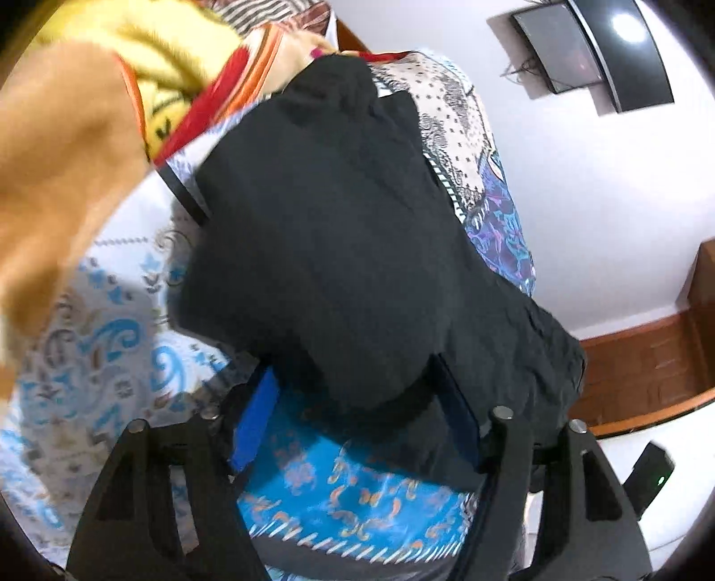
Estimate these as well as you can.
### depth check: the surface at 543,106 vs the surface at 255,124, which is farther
The surface at 543,106

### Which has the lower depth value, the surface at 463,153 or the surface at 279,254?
The surface at 279,254

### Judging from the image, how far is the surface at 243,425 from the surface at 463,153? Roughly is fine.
34 cm

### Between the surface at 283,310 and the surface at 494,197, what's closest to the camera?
The surface at 283,310

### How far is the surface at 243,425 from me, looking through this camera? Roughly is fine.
7 cm

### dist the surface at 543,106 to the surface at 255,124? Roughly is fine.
133 cm

